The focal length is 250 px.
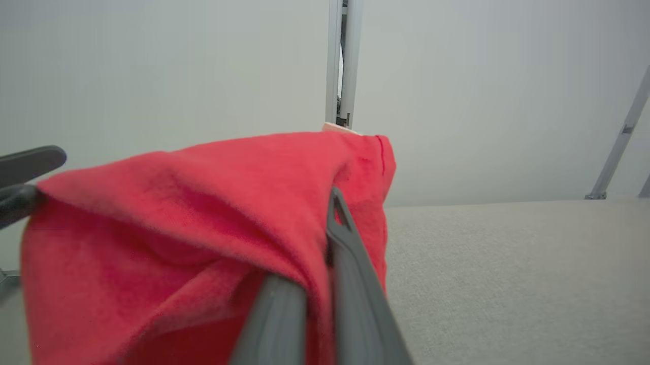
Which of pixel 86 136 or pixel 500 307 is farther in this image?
pixel 86 136

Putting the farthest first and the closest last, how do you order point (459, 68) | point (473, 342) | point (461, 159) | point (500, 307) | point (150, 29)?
1. point (461, 159)
2. point (459, 68)
3. point (150, 29)
4. point (500, 307)
5. point (473, 342)

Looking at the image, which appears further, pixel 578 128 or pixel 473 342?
pixel 578 128

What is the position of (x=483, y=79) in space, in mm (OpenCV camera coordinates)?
(458, -290, 700)

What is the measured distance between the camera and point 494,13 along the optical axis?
62.8 cm

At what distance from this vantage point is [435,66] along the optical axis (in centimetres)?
66.3

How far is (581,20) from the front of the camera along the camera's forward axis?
0.670m

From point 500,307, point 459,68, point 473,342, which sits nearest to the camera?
point 473,342

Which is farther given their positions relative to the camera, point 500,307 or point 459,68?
point 459,68

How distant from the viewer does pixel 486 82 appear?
0.706m

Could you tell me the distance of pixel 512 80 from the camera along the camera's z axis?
71.6 centimetres

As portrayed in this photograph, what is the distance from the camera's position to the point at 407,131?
28.71 inches

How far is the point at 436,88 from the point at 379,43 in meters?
0.208

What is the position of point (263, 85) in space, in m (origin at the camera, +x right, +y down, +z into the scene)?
(-0.146, -0.234, 0.607)

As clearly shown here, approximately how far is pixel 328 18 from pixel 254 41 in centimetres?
18.0

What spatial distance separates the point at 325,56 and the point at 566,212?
62.7 cm

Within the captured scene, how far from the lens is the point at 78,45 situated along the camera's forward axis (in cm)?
49.7

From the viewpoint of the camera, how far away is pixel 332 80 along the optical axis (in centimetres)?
63.8

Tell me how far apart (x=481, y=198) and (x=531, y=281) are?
0.653 m

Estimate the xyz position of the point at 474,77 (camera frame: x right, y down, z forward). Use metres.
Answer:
(0.428, -0.293, 0.693)

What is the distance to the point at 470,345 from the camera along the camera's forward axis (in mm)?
240

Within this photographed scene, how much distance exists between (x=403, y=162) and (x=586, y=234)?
43.9 centimetres

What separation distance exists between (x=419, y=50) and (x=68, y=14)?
79.0 cm
